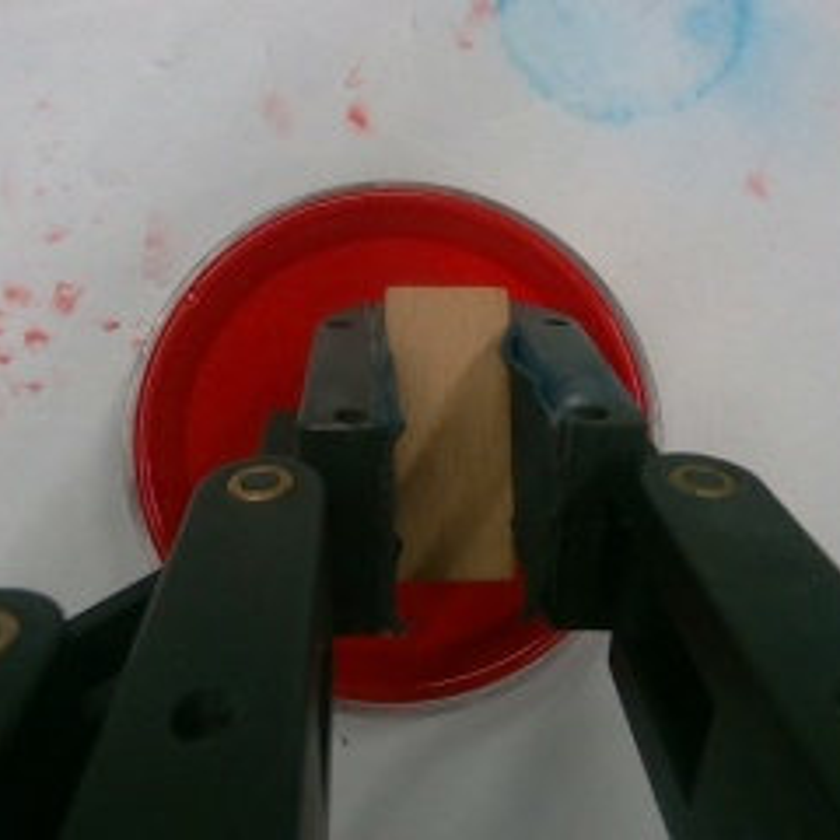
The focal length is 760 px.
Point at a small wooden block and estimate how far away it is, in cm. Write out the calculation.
Position in the image: (446, 323)
Edges: (447, 287), (452, 578)
Size in the image = √((452 - 447)² + (578 - 287)²) = 291 px
True size ≈ 3.8 cm
Distance from the camera = focal length · true size / size in the image = 760 · 3.8 / 291 = 9.9 cm
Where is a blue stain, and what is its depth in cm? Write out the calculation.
Position in the image: (628, 61)
Edges: (512, 61), (736, 61)
Size in the image = 736 - 512 = 224 px
True size ≈ 4.0 cm
Distance from the camera = focal length · true size / size in the image = 760 · 4.0 / 224 = 13.6 cm
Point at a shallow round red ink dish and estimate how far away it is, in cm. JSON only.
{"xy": [369, 236], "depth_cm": 11.7}
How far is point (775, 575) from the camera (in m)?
0.064
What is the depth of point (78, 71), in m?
0.134
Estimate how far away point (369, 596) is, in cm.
8.4
